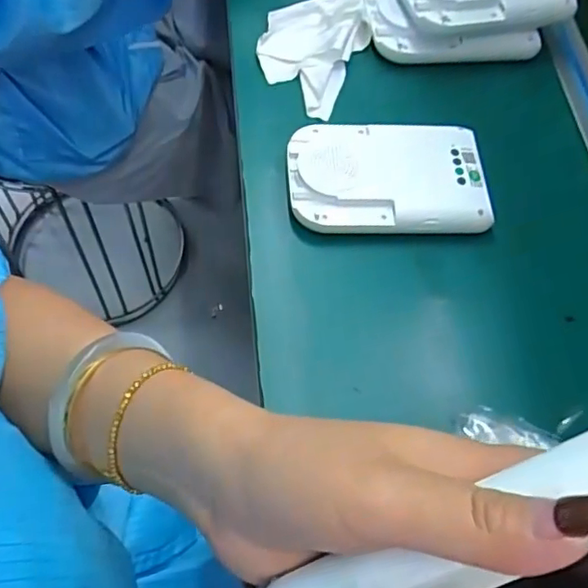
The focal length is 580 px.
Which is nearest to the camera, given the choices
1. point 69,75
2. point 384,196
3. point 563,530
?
point 563,530

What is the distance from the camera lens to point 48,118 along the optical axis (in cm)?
66.7

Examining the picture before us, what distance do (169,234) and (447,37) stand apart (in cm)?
96.4

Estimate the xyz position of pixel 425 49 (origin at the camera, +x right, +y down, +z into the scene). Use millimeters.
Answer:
(115, -215, 508)

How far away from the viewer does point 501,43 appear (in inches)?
20.15

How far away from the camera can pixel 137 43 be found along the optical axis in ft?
2.350

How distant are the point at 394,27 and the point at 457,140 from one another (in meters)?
0.134

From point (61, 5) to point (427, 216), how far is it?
373 millimetres

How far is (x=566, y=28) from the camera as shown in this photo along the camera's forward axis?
513 mm

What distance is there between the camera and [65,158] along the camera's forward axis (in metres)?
0.692

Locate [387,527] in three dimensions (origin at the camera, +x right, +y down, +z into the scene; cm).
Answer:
(2.5, 6.3, 15.5)

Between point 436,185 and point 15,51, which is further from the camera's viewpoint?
point 15,51

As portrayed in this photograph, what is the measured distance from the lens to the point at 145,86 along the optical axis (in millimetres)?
718

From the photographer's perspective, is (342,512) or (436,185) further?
(436,185)

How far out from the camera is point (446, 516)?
0.489 ft

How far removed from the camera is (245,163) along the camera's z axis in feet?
1.524

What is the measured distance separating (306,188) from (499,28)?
9.31 inches

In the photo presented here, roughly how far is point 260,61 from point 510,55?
22.7 centimetres

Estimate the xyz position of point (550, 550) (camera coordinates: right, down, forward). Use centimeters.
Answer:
(6.1, 6.1, 13.8)

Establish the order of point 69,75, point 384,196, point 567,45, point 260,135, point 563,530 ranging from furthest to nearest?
point 69,75 > point 567,45 > point 260,135 > point 384,196 > point 563,530

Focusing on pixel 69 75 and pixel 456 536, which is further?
pixel 69 75

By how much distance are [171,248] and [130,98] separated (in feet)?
2.308

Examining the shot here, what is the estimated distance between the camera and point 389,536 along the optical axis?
155mm
